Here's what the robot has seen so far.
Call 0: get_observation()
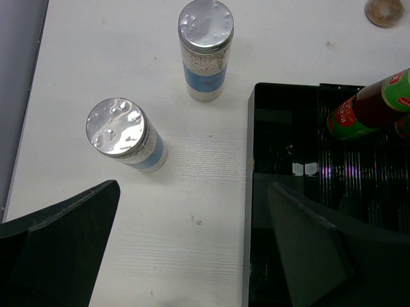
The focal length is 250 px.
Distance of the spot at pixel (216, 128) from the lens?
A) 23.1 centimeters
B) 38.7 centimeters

B)

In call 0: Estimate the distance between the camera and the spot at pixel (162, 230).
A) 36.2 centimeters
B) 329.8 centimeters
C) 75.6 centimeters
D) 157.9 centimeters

A)

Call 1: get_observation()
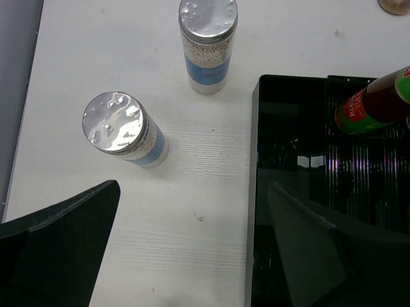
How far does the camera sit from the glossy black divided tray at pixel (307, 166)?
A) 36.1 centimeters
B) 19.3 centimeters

A)

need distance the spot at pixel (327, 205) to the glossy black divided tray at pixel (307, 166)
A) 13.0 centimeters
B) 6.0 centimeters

B)

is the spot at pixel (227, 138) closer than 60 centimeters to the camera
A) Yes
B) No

A)

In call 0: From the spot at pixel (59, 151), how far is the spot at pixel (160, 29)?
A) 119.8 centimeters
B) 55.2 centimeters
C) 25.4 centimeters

C)

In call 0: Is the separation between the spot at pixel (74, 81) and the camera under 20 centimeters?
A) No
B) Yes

A)

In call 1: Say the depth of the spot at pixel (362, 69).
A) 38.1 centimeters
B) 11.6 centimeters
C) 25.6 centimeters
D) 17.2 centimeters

A)

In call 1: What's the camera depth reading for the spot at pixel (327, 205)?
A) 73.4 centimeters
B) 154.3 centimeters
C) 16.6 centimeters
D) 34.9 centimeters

D)

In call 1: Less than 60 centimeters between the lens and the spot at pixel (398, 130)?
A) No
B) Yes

B)

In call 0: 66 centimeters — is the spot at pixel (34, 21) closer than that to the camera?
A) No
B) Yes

B)

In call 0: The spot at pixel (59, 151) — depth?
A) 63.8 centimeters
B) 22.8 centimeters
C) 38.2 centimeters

C)

